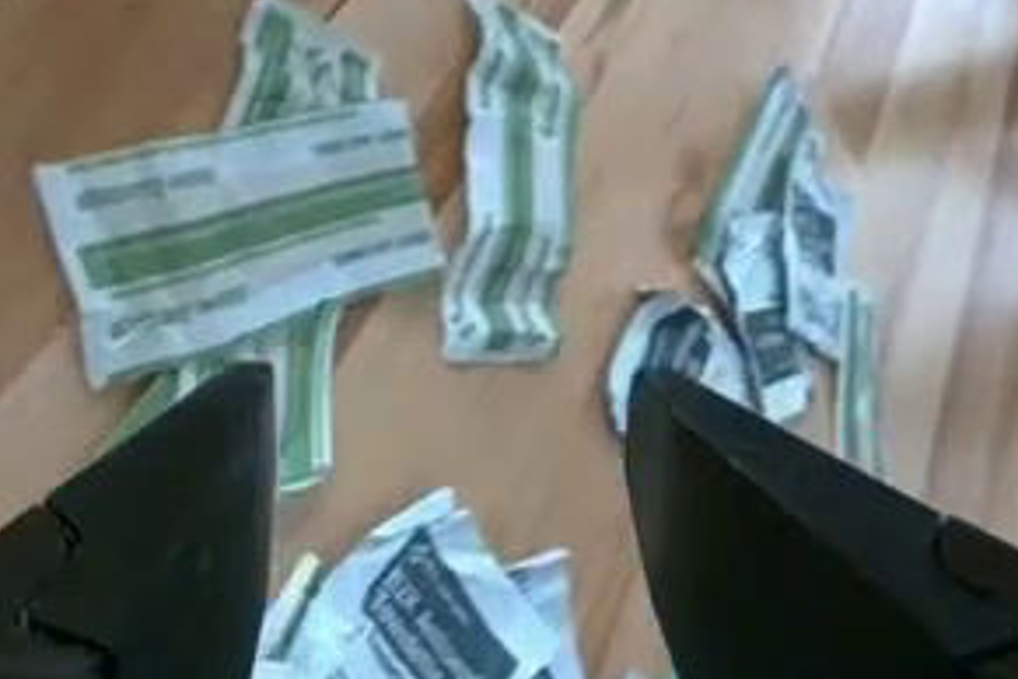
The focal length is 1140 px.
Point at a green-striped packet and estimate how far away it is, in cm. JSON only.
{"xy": [502, 278], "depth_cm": 23.7}
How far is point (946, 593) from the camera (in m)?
0.063
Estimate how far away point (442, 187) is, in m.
0.228
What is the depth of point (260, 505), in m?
0.096
